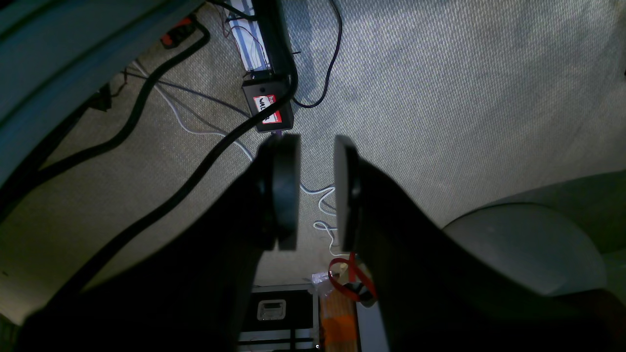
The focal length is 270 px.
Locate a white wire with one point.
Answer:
(320,204)

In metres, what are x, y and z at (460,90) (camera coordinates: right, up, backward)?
(0.371, 0.216, -0.676)

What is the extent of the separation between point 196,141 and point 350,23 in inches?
20.85

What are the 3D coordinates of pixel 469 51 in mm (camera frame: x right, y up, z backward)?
(356, 286, -609)

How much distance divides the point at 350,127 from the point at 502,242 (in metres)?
0.66

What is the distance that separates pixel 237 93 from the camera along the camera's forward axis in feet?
2.26

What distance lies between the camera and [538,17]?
1.839 ft

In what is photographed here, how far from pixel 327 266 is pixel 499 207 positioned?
0.76 m

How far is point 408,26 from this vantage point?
0.57 m

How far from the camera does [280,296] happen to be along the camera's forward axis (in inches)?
54.31

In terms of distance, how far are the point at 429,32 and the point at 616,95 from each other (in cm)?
56.7

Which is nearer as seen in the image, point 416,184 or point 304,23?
point 304,23

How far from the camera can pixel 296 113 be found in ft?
2.34

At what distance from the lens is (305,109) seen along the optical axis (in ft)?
2.32

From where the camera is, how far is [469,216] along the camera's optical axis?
1.01 metres

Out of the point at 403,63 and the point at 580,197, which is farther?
the point at 580,197

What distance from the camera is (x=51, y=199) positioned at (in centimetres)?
93.3
